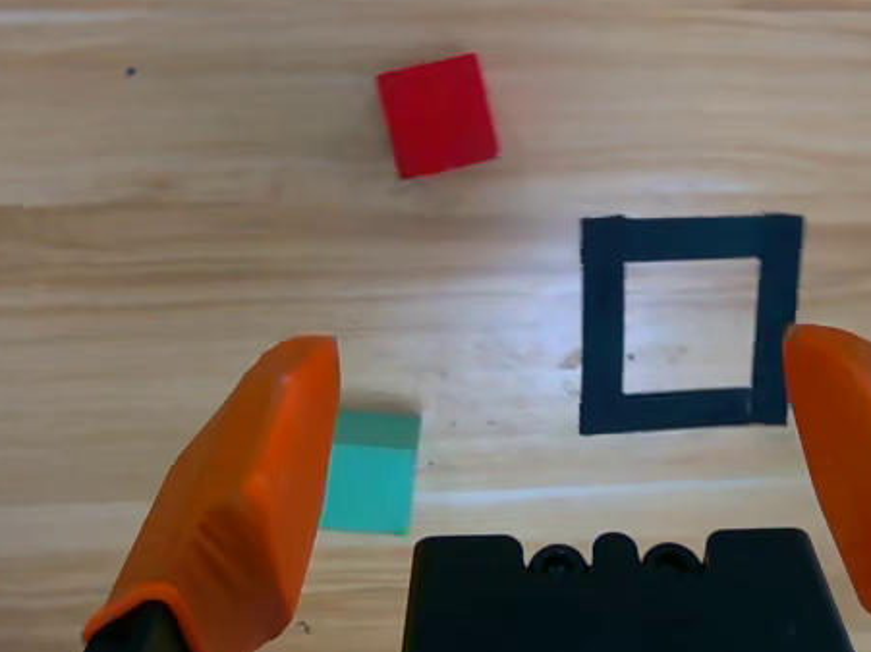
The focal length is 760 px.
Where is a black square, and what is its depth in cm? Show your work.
Location: (769, 238)
Edge pixels: (691, 218), (691, 427)
Span in pixels = 427 − 218 = 209 px
Physical span ≈ 10.0 cm
Distance from the camera = focal length × physical span ÷ span in pixels = 760 × 10.0 ÷ 209 = 36.4 cm
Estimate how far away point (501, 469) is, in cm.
36.5
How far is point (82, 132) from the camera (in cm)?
31.7
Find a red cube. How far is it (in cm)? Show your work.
Location: (433, 103)
Edge pixels: (426, 65), (450, 168)
Span in pixels = √((450 − 426)² + (168 − 65)²) = 106 px
Physical span ≈ 3.9 cm
Distance from the camera = focal length × physical span ÷ span in pixels = 760 × 3.9 ÷ 106 = 28.0 cm
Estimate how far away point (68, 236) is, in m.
0.326
